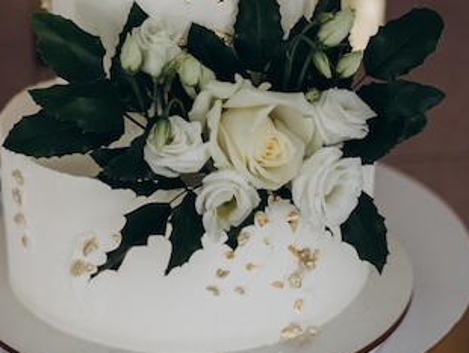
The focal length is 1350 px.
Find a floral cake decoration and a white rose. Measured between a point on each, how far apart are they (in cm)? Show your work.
Floral cake decoration: at (235, 117), depth ~ 70.8 cm
White rose: at (257, 131), depth ~ 70.1 cm
Difference across the image ~ 1.3 cm
Depth difference = 70.8 - 70.1 = 0.7 cm
Total distance = sqrt(difference across the image**2 + depth difference**2) = sqrt(1.3**2 + 0.7**2) = 1.5 cm
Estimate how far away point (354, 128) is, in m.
0.714
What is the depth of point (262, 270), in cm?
75.6
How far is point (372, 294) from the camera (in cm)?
82.1
